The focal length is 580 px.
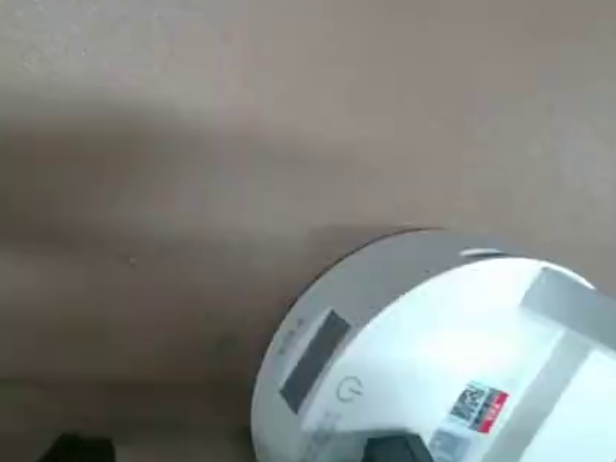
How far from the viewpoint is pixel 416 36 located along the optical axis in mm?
174

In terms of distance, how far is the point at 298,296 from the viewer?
0.584 feet

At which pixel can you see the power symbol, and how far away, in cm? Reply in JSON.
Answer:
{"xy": [350, 390], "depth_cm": 14.8}

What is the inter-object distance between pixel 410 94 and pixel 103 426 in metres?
0.134

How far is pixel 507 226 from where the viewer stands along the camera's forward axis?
200 millimetres

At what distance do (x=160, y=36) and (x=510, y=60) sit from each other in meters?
0.108

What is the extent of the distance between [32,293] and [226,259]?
0.053 metres

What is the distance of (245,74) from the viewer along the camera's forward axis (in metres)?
0.158

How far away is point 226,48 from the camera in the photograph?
155 mm

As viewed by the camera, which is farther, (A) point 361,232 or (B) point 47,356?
(A) point 361,232

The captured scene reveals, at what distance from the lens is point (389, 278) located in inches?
6.28

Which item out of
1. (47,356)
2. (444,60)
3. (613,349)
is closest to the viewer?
(613,349)

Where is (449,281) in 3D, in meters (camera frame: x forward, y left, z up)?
(0.154, -0.037, -0.014)

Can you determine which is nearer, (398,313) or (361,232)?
(398,313)

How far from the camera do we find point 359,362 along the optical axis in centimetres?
14.7

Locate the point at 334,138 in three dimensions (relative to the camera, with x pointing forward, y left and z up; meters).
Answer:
(0.171, -0.007, 0.027)

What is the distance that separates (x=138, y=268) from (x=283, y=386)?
52 mm

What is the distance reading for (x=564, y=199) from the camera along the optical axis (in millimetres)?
207
